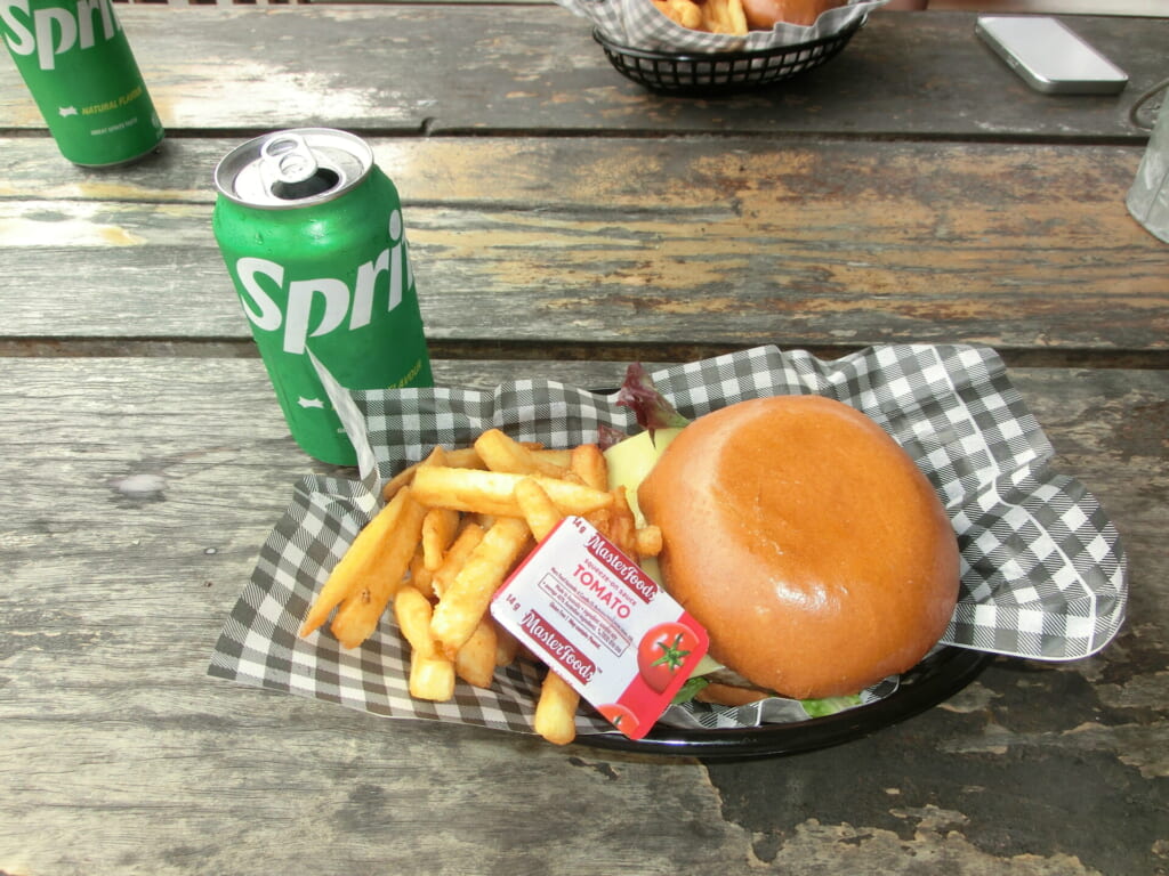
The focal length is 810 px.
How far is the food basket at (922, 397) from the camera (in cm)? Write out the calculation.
Opposite edges: (242, 587), (1126, 558)
True size ≈ 30.7 cm
Size in the image = √((1126 - 242)² + (587 - 558)²) = 884 px
Depth = focal length · true size / size in the image = 810 · 30.7 / 884 = 28.1 cm
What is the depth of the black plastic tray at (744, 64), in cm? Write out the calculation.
Opposite edges: (593, 37), (862, 26)
True size ≈ 21.6 cm
Size in the image = √((862 - 593)² + (37 - 26)²) = 269 px
Depth = focal length · true size / size in the image = 810 · 21.6 / 269 = 65.0 cm
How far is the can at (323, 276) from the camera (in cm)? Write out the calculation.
Opposite edges: (235, 149), (355, 466)
True size ≈ 13.7 cm
Size in the image = √((355 - 235)² + (466 - 149)²) = 339 px
Depth = focal length · true size / size in the image = 810 · 13.7 / 339 = 32.7 cm
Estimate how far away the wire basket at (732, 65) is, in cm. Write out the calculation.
Opposite edges: (593, 40), (862, 27)
True size ≈ 21.6 cm
Size in the image = √((862 - 593)² + (40 - 27)²) = 269 px
Depth = focal length · true size / size in the image = 810 · 21.6 / 269 = 65.0 cm
